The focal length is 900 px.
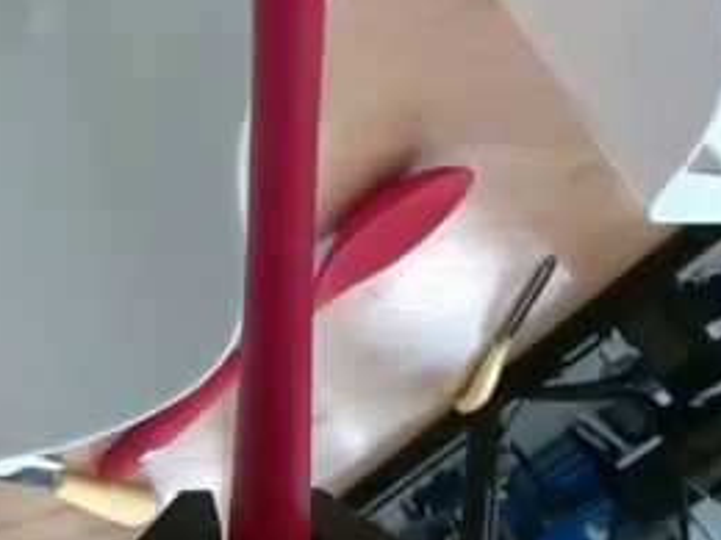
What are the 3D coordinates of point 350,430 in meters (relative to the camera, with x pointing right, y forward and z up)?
(-0.008, 0.586, -0.104)

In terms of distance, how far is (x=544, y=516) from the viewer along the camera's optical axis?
16.908 feet

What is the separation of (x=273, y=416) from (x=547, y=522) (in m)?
5.362

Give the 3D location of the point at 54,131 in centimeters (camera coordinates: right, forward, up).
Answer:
(-6.2, 17.7, 2.9)

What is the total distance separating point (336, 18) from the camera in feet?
0.713

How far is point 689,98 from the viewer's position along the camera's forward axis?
0.542ft

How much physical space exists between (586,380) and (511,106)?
39.2cm

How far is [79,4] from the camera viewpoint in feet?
0.534

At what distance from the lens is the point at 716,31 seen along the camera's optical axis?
0.162 meters

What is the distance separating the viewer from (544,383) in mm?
673

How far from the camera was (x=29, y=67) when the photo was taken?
167 millimetres

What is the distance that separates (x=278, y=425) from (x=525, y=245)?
14.87 inches

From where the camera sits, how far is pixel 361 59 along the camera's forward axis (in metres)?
0.238

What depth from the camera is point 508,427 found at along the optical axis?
690 mm

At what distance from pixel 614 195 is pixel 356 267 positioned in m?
0.194

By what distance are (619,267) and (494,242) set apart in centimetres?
20.7

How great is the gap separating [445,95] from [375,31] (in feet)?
0.179

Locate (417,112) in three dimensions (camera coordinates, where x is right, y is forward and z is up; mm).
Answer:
(15, 280, 46)

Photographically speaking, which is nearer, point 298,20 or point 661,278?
point 298,20
